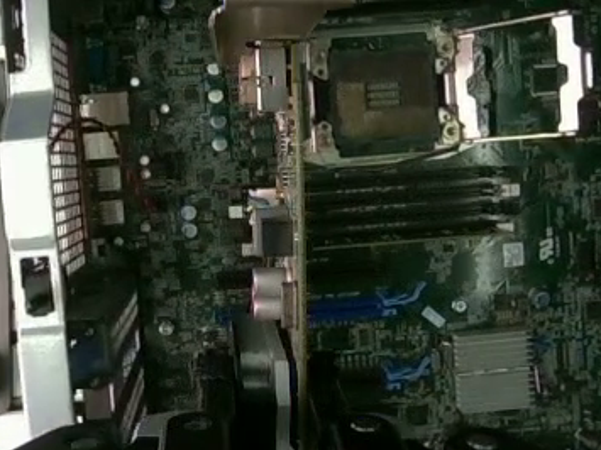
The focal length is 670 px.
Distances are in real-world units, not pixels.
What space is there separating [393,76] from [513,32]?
7.2cm

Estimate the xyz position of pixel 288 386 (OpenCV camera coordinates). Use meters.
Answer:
(-0.003, 0.033, 0.138)

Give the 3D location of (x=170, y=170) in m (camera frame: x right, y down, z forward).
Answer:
(-0.071, -0.030, 0.358)

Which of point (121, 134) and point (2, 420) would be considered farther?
point (2, 420)

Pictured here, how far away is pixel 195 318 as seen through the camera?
0.373 meters

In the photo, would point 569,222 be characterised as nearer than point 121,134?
No

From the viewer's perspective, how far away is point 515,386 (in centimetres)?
39.1

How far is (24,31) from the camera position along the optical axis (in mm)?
222

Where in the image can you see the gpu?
(275, 259)

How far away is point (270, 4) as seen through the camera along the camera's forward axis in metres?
0.127

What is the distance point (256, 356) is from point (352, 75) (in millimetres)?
252

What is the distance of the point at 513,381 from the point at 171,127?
237mm

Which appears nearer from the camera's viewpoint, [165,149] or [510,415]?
[165,149]

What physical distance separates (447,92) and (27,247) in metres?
0.244

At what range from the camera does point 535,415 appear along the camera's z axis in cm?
39.9

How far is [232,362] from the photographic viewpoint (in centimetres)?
14.5

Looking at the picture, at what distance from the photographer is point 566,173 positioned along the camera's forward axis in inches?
15.27

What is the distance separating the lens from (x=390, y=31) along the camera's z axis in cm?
36.7
